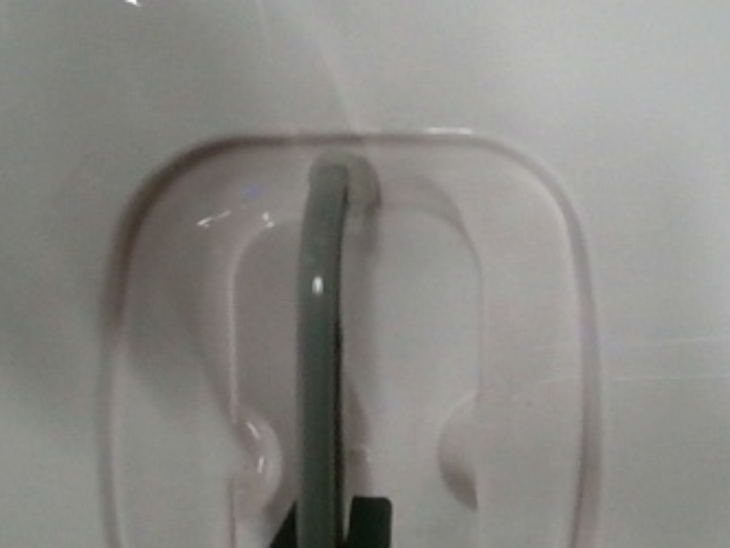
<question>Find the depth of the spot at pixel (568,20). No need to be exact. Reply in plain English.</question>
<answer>In this image, the depth of the spot at pixel (568,20) is roughly 183 mm.</answer>
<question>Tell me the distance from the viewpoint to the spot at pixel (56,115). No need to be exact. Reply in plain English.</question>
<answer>The spot at pixel (56,115) is at a depth of 149 mm.</answer>
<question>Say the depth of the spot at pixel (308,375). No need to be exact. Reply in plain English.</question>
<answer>The z-distance from the camera to the spot at pixel (308,375) is 118 mm.</answer>
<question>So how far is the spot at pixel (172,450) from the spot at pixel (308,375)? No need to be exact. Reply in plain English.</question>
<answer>The straight-line distance between the spot at pixel (172,450) and the spot at pixel (308,375) is 57 mm.</answer>
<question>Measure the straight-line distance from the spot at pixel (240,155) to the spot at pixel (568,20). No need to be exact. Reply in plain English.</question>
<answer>The spot at pixel (240,155) and the spot at pixel (568,20) are 81 mm apart.</answer>
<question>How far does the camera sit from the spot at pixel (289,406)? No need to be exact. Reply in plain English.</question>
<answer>From where the picture was taken, the spot at pixel (289,406) is about 157 mm away.</answer>
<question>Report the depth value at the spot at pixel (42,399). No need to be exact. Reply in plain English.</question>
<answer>Measured from the camera, the spot at pixel (42,399) is 161 mm away.</answer>
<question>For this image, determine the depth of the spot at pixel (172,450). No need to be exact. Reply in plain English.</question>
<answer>The spot at pixel (172,450) appears at a camera distance of 163 mm.</answer>
